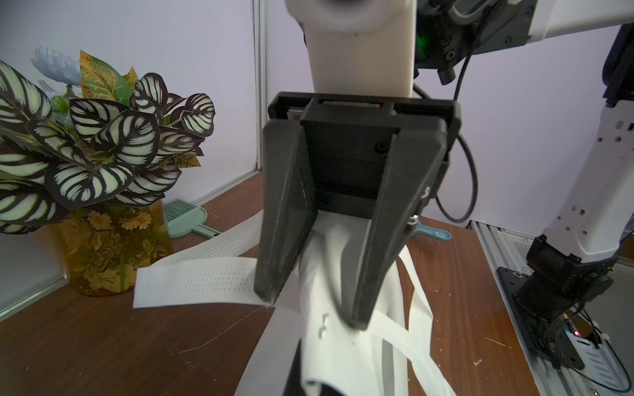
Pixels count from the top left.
Question: Give me the range from the camera to the point at 114,208. (in centimetres) Roughly is fine.
Answer: 29

Question: dist the point at 174,335 to the point at 558,146, in centimetres? Roughly is fine.
Answer: 84

Question: If I drew a straight line from the point at 273,229 to the point at 397,138, how long would it be, in centimetres? Roughly is fine.
Answer: 6

Question: If you stretched a string from the point at 133,50 straight to the point at 340,331, how long would it be, in centimetres? Roughly is fine.
Answer: 54

Question: does the point at 558,146 sit closer to the lens than the point at 397,138 does
Answer yes or no.
Answer: No

Question: Given the point at 340,331 and the point at 133,50, return the one farther from the camera.
Answer: point at 133,50

